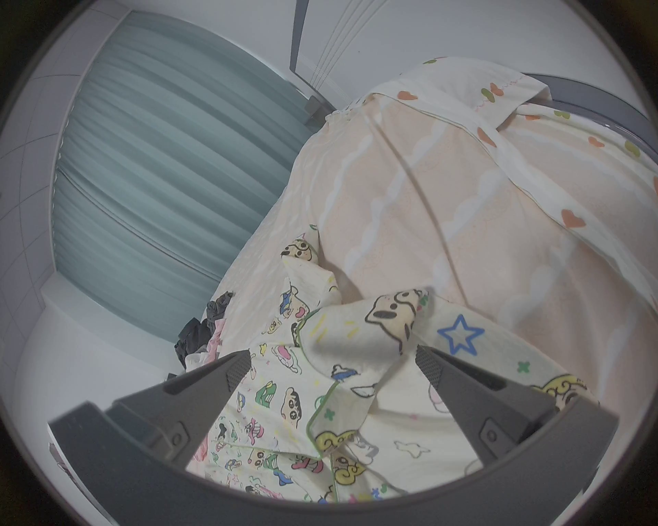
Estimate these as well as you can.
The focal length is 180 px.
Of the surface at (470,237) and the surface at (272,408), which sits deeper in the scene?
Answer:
the surface at (272,408)
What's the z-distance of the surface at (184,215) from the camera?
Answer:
47.1 in
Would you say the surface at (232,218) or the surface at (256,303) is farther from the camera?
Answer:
the surface at (232,218)
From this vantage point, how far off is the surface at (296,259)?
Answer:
8.1 in
